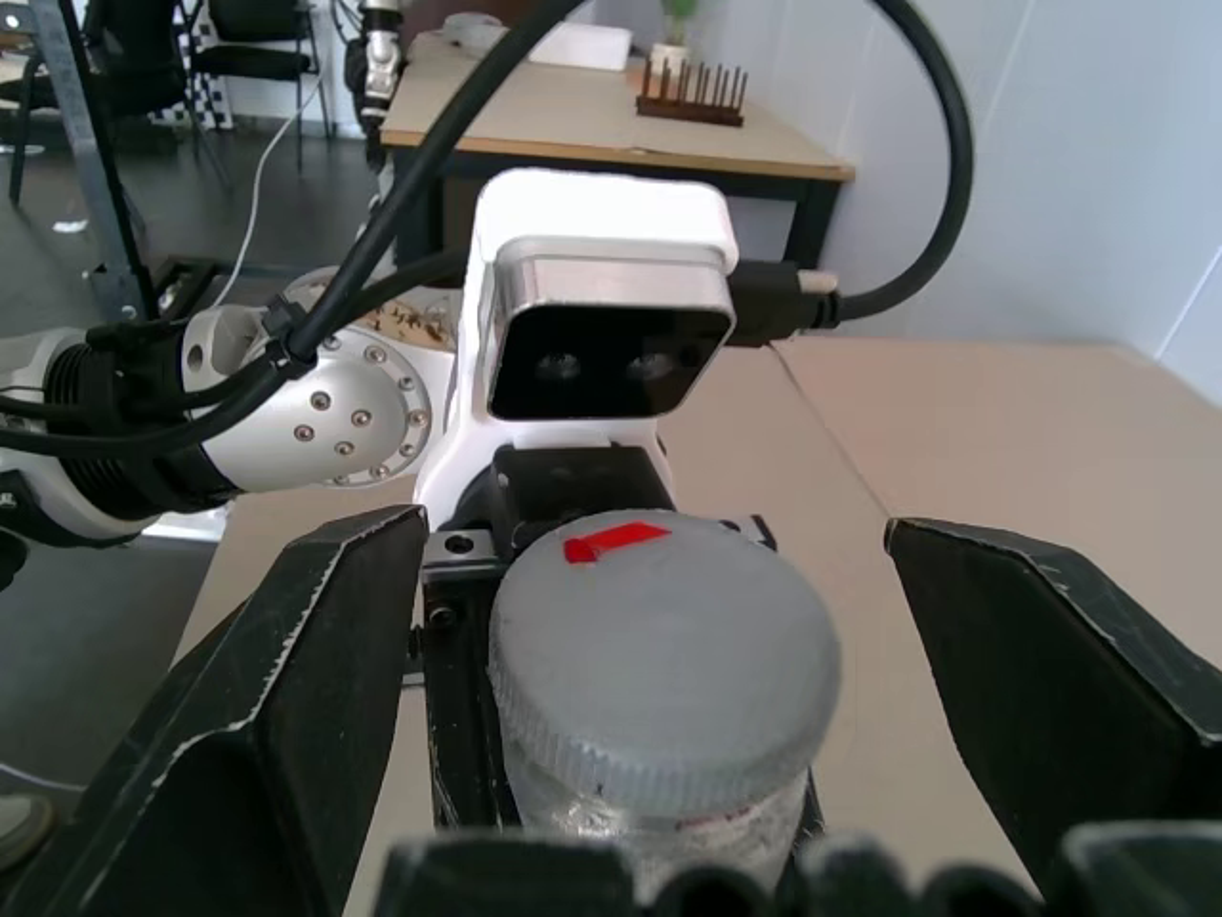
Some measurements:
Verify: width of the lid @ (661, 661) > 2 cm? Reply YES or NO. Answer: YES
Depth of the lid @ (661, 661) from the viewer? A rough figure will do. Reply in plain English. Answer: That's 9 cm.
